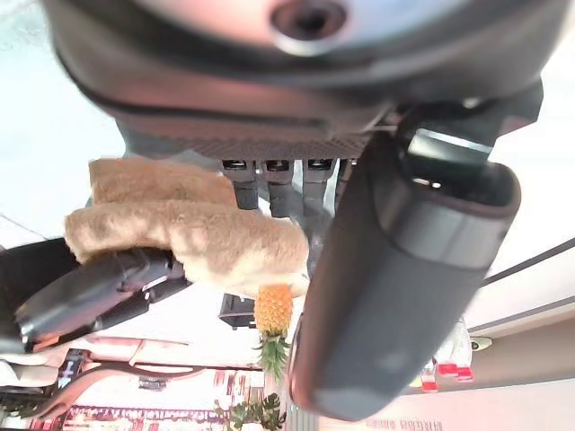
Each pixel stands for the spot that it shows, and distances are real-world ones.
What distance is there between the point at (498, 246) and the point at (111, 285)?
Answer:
216 mm.
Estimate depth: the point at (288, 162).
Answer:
125 mm.
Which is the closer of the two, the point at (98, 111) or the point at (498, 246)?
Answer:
The point at (498, 246).
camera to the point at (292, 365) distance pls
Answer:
102 mm.
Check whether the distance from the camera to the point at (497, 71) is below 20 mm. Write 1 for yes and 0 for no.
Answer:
0
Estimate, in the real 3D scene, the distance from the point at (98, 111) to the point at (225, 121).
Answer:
371 mm.
